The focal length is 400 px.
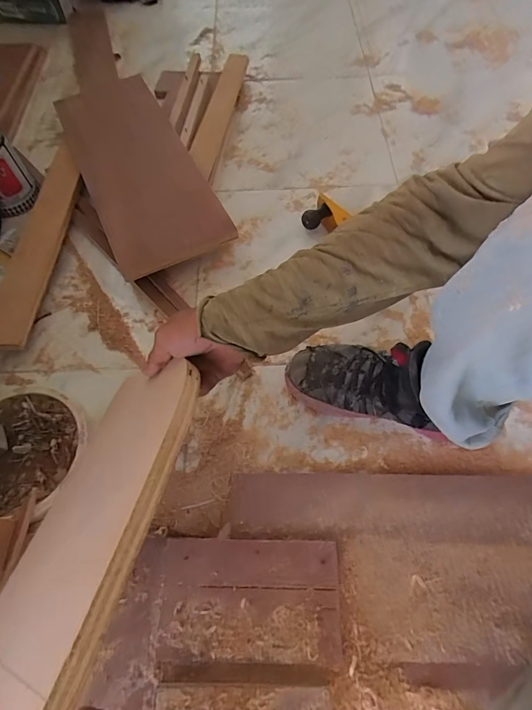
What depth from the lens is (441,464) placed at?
0.56m

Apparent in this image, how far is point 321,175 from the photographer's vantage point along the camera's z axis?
81.1 cm

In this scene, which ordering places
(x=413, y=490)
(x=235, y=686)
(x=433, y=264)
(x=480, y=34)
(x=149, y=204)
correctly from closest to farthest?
1. (x=433, y=264)
2. (x=235, y=686)
3. (x=413, y=490)
4. (x=149, y=204)
5. (x=480, y=34)

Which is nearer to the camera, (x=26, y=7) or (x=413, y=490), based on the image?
(x=413, y=490)

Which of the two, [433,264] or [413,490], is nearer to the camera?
[433,264]

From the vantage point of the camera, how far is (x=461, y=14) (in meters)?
1.05

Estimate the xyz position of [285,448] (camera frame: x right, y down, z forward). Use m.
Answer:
(0.029, 0.136, 0.575)

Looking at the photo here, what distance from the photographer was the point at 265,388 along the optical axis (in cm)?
61.7

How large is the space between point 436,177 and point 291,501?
1.335 ft

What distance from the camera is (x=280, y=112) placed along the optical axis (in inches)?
35.16

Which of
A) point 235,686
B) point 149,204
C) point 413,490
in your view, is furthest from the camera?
point 149,204

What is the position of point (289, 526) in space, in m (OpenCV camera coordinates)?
(0.030, 0.219, 0.507)

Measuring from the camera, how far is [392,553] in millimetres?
489

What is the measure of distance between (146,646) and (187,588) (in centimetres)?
7.6

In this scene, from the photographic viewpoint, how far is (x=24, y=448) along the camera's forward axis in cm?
56.8

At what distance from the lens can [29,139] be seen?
0.91 m

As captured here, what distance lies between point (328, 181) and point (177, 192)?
0.30 m

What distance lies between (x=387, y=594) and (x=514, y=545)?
0.559ft

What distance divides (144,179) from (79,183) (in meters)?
0.13

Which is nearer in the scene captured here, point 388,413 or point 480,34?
point 388,413

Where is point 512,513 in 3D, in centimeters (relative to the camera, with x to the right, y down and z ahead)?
(31.5, 20.2, 50.6)

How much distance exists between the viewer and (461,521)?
50.3 centimetres

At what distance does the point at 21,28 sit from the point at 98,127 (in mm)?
676
